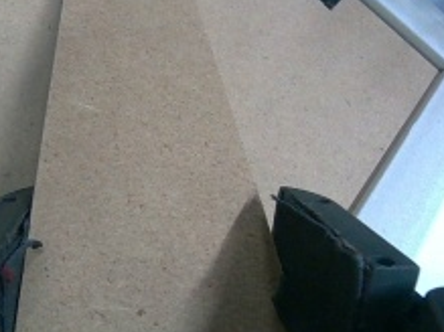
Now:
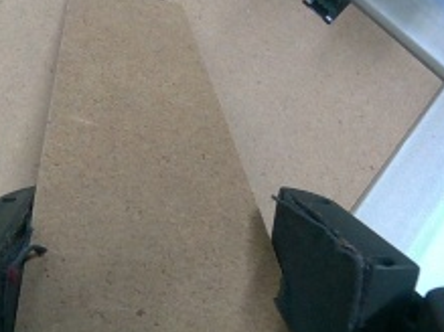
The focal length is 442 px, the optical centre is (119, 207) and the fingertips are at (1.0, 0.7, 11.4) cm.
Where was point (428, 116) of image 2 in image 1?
[432, 102]
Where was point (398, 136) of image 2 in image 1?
[403, 120]
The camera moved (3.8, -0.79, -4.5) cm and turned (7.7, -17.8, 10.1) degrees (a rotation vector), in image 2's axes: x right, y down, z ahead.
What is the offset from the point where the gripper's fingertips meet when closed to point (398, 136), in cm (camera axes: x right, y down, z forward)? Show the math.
In image 1: (403, 120)
Lens distortion: small
With the camera's turn undone = (403, 120) rotated by (-7.7, 17.8, -10.1) degrees = (617, 88)
Shift in x = 617 - 398 = 219 px
Pixels from centre = 617 - 119 = 498 px
Depth = (focal length * move right - pixels from centre * move ahead) / shift = (442 * 3.8 - 498 * (-4.5)) / 219 = (1679.6 - (-2241)) / 219 = 3920.6 / 219 = 17.9 cm
Right of the camera = (x - centre x) * depth / focal length = (398 - 119) * 17.9 / 442 = 11.3 cm
Down from the camera = (y - centre y) * depth / focal length = (136 - 207) * 17.9 / 442 = -2.9 cm
Offset = (right, down, depth) - fingertips = (11.3, -2.9, 17.9) - (1.0, 0.7, 11.4) = (10.3, -3.6, 6.5) cm
Between the fingers? no
